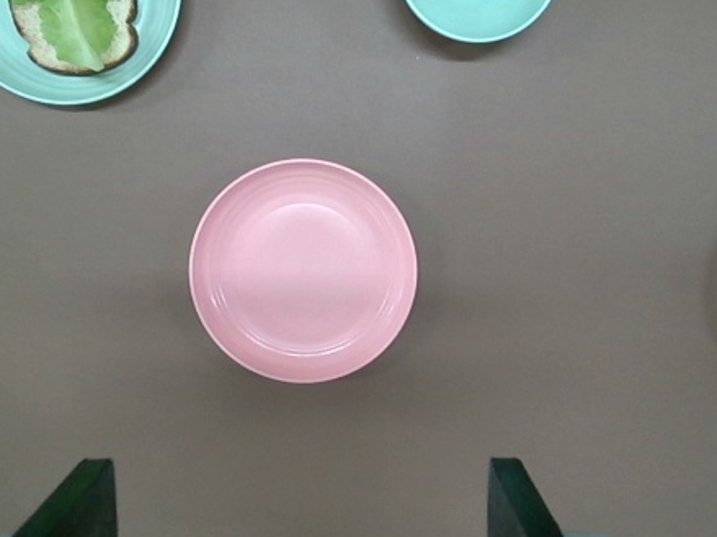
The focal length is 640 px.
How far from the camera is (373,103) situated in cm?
55.3

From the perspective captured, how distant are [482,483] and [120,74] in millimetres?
500

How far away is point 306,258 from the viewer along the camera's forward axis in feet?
1.88

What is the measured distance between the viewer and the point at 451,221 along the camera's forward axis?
22.63 inches

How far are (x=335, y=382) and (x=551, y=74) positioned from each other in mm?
341

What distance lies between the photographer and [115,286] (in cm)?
57.1

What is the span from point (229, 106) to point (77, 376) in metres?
0.28

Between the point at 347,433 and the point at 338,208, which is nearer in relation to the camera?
the point at 338,208

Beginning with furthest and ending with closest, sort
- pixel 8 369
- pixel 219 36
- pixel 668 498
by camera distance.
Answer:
pixel 668 498, pixel 8 369, pixel 219 36

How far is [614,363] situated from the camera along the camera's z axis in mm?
604

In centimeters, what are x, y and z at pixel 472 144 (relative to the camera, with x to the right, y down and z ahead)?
(10.2, -11.1, 56.3)

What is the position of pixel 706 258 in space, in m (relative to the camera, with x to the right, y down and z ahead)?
(0.322, -0.009, 0.591)

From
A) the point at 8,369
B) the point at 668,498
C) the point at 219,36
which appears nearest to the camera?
the point at 219,36

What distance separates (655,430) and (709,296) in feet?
0.45

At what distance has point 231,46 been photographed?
0.54 metres

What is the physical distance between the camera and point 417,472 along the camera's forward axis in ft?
2.01

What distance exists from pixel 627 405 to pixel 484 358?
0.482 ft

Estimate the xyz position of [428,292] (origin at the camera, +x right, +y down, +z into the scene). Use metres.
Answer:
(0.064, 0.022, 0.586)

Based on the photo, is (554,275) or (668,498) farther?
(668,498)

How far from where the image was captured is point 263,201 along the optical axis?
0.56 m

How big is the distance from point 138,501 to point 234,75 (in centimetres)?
40.8

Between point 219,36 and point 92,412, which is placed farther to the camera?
point 92,412

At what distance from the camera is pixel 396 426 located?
0.61m
